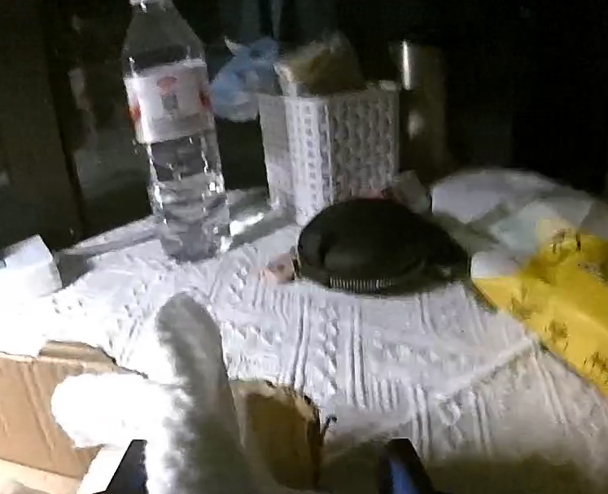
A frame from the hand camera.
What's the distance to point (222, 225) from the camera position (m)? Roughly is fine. 0.39 m
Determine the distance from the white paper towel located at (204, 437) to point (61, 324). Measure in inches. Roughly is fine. 11 in
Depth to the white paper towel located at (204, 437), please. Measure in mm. 102 mm
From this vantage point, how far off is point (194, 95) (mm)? 339 mm
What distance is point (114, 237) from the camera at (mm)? 434 mm
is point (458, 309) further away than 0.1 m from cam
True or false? true
